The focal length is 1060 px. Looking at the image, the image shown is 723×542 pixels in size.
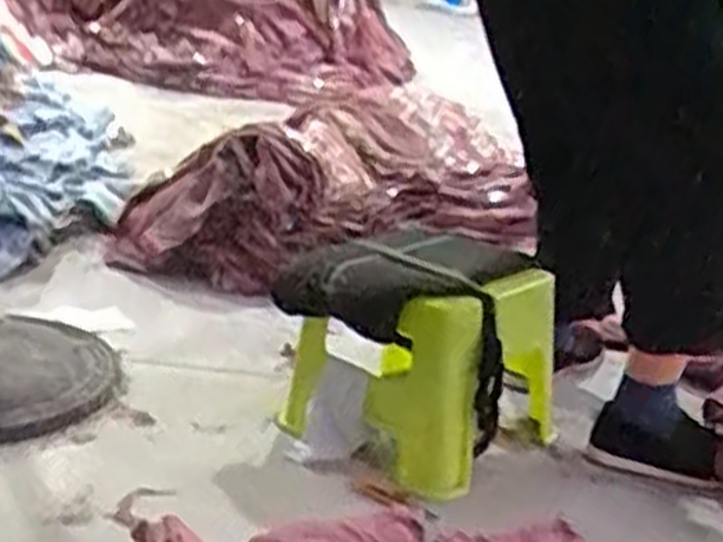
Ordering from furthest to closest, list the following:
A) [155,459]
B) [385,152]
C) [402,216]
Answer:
[385,152] > [402,216] > [155,459]

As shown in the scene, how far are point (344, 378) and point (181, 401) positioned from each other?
0.261 meters

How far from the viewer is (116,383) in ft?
5.107

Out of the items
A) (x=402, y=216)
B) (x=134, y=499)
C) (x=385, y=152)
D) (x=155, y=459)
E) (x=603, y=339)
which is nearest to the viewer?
(x=134, y=499)

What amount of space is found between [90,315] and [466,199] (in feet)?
2.322

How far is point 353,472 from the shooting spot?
1.410m

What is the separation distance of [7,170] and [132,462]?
909 mm

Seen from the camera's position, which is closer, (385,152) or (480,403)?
(480,403)

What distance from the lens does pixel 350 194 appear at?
6.795 feet

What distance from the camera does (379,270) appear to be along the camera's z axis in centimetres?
136.7

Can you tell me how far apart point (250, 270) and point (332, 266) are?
1.997 ft

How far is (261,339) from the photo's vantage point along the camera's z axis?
177.6cm

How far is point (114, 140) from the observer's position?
2755mm

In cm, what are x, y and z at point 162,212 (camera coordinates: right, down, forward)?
(-37.7, -11.1, 203.4)

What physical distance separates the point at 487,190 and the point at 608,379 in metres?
0.565

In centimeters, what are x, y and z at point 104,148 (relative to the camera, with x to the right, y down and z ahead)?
(-64.1, -30.5, 269.0)

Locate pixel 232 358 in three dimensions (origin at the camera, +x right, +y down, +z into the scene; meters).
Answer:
(-0.214, 0.146, 1.767)

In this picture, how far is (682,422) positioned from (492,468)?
0.919ft

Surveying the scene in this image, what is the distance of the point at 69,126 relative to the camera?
2509mm

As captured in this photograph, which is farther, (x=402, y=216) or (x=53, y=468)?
(x=402, y=216)

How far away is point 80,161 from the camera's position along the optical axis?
7.708ft

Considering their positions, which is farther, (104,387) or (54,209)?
(54,209)

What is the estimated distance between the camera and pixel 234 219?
6.560 ft
